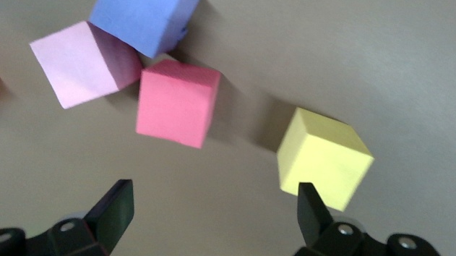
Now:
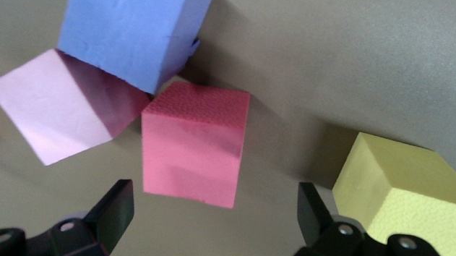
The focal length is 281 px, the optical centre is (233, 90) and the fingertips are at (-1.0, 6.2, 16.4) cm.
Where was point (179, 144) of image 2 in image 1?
[166, 95]
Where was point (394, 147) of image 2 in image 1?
[320, 118]
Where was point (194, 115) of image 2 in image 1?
[178, 76]
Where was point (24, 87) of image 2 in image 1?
[58, 47]
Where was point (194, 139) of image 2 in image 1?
[177, 93]
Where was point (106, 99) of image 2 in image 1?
[116, 63]
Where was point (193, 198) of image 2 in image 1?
[171, 139]
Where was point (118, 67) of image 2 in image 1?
[130, 37]
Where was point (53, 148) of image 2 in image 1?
[72, 95]
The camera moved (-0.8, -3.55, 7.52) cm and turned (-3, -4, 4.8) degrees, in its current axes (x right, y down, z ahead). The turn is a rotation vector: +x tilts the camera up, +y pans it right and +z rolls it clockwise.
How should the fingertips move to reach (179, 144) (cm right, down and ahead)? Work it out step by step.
Match in image 1: (166, 95)
Lens distortion: small
With the camera's turn undone = (166, 95) rotated by (3, 4, -4.8) degrees = (186, 85)
Disparity in y = 85 - 144 = -59 px
Pixels from centre = 85 - 90 = -5 px
Depth = (focal length × move down - pixels from centre × move ahead) / disparity = (281 × (-3.55) - (-5) × 7.52) / (-59) = (-997.55 - (-37.6)) / (-59) = -959.95 / (-59) = 16.3 cm
Right of the camera = (x - centre x) × depth / focal length = (179 - 233) × 16.3 / 281 = -3.1 cm
Down from the camera = (y - centre y) × depth / focal length = (144 - 90) × 16.3 / 281 = 3.1 cm
Offset = (right, down, depth) - fingertips = (-3.1, 3.1, 16.3) - (-1.0, 6.2, 16.4) = (-2.1, -3.1, -0.1) cm
Between the fingers? no
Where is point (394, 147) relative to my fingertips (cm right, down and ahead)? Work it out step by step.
Match in image 1: (320, 118)
Lens distortion: small
With the camera's turn undone = (320, 118) rotated by (3, 4, -4.8) degrees = (343, 95)
Disparity in y = 95 - 147 = -52 px
Pixels from centre = 95 - 90 = 5 px
Depth = (focal length × move down - pixels from centre × move ahead) / disparity = (281 × (-3.55) - 5 × 7.52) / (-52) = (-997.55 - 37.6) / (-52) = -1035.15 / (-52) = 19.9 cm
Right of the camera = (x - centre x) × depth / focal length = (394 - 233) × 19.9 / 281 = 11.4 cm
Down from the camera = (y - centre y) × depth / focal length = (147 - 90) × 19.9 / 281 = 4.0 cm
Offset = (right, down, depth) - fingertips = (11.4, 4.0, 19.9) - (-1.0, 6.2, 16.4) = (12.4, -2.2, 3.5) cm
Between the fingers? no
